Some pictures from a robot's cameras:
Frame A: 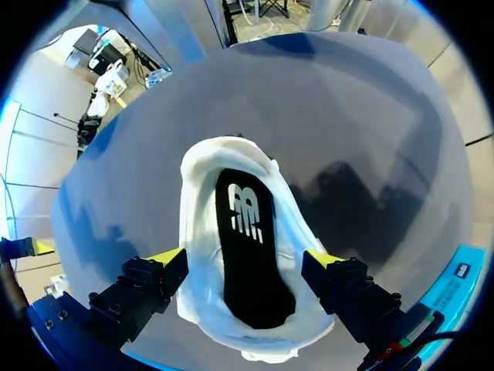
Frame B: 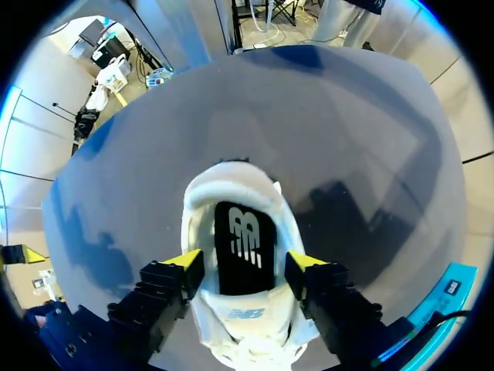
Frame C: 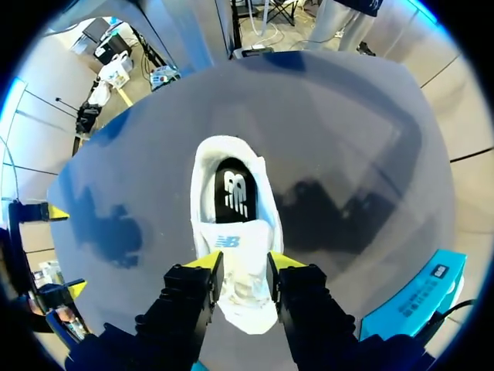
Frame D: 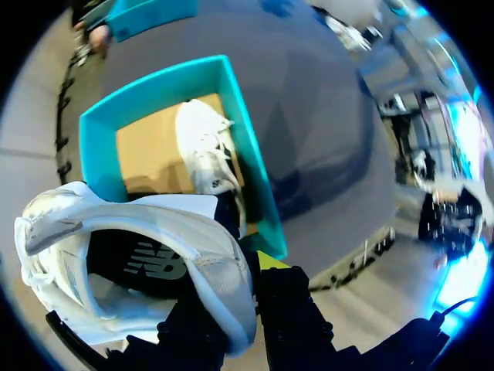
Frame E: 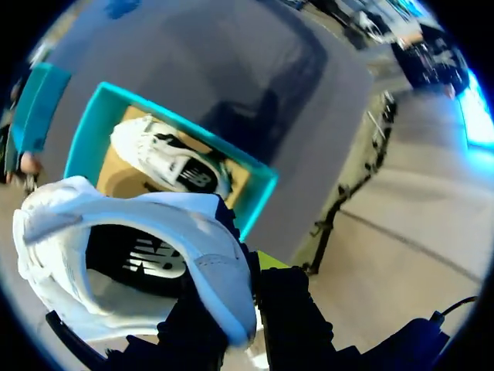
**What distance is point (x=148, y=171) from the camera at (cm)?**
Close to 25.4 cm.

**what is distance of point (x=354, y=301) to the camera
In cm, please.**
About 76.2 cm from the camera.

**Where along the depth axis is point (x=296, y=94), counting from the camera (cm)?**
Close to 36.8 cm.

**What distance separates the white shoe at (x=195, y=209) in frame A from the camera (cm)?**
The camera is 12.4 cm from the white shoe at (x=195, y=209) in frame A.

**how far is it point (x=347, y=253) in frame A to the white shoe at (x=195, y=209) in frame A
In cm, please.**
Close to 19.4 cm.

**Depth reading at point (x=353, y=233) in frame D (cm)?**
Point (x=353, y=233) in frame D sits about 46.5 cm away.

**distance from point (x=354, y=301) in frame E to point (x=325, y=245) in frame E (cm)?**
62.5 cm or so.

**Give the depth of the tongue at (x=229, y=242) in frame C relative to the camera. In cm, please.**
It's about 16.0 cm away.

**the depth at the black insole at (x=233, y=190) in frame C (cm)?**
Roughly 20.8 cm.

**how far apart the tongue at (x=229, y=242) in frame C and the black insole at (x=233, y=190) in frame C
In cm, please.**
7.1 cm or so.

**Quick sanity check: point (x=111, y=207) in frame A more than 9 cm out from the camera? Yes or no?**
yes

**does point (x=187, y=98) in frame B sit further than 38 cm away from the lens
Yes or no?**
no

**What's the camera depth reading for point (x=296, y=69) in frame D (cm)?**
Roughly 38.9 cm from the viewpoint.

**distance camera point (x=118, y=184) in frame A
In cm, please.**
Estimated at 23.2 cm.

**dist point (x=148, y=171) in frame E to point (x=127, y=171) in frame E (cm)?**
It's about 12.6 cm.

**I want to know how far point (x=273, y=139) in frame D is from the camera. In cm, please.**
Depth: 38.6 cm.

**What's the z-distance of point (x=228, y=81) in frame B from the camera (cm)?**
Roughly 21.2 cm.

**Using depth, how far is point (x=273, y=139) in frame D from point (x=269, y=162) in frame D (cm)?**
They're about 5.8 cm apart.

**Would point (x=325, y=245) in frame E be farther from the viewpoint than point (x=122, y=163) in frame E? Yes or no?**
yes

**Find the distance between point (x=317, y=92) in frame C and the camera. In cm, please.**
Somewhere near 25.8 cm.

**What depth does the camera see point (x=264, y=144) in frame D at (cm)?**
Approximately 38.2 cm.

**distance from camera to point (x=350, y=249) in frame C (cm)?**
The depth is 23.0 cm.

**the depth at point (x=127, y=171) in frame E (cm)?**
Depth: 31.6 cm.

